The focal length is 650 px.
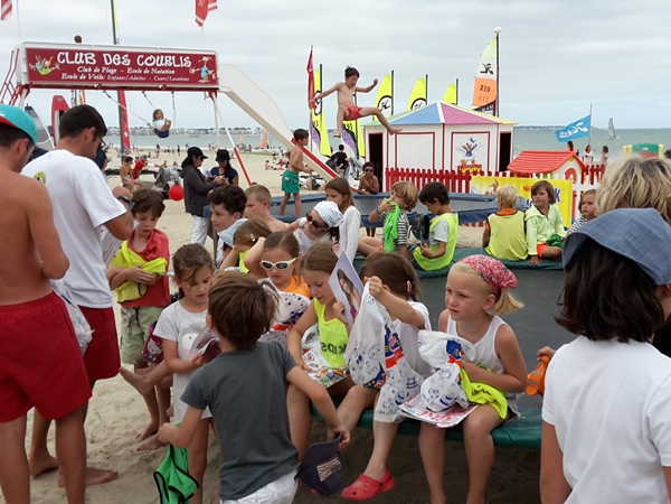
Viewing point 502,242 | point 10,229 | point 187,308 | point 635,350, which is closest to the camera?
point 635,350

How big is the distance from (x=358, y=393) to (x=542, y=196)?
12.9 ft

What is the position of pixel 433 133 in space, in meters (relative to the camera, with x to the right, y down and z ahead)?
(2.36, -2.84, 15.53)

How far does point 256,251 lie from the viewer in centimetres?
370

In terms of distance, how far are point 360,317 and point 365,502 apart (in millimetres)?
1217

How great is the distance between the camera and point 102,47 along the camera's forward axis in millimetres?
10488

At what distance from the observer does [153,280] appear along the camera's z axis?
12.2 ft

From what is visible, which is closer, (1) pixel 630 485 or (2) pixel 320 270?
(1) pixel 630 485

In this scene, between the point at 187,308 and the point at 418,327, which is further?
the point at 187,308

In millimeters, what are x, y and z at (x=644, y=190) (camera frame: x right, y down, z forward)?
(868, -171, 1790)

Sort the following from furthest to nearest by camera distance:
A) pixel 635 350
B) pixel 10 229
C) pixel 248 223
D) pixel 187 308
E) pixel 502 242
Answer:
pixel 502 242, pixel 248 223, pixel 187 308, pixel 10 229, pixel 635 350

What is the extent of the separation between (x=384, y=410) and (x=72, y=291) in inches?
61.5

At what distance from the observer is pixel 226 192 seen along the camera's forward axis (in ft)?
15.2

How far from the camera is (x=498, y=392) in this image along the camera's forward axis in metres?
2.66

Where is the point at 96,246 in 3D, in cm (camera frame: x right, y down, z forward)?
(-113, -2, 312)

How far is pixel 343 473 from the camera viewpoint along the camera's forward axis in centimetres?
347

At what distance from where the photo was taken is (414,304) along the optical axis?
2.77 metres

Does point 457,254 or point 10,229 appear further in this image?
point 457,254

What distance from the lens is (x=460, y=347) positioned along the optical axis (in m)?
2.56

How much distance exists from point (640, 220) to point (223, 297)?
1400mm

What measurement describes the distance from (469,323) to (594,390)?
4.61 ft

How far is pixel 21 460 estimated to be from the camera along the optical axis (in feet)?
9.06

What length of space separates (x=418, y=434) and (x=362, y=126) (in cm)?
1557
